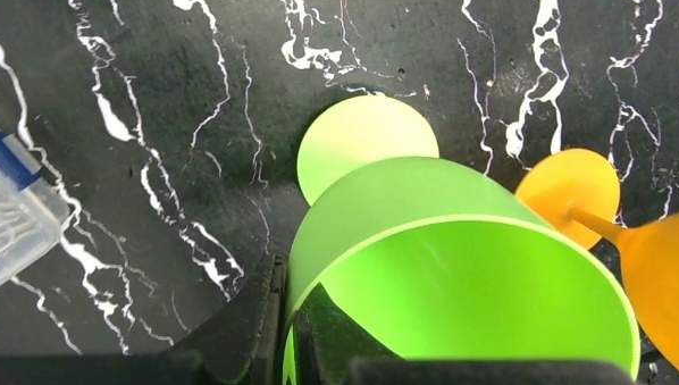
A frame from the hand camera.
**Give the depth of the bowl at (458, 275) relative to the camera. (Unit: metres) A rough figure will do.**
approximately 0.17 metres

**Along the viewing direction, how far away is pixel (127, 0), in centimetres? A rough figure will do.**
approximately 23 centimetres

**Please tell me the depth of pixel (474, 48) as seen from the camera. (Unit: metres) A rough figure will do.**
approximately 0.28 metres

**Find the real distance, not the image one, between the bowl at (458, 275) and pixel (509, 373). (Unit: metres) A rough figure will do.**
approximately 0.14 metres

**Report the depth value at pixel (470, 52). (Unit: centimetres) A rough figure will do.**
approximately 28 centimetres

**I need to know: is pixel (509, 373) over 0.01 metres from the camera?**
yes

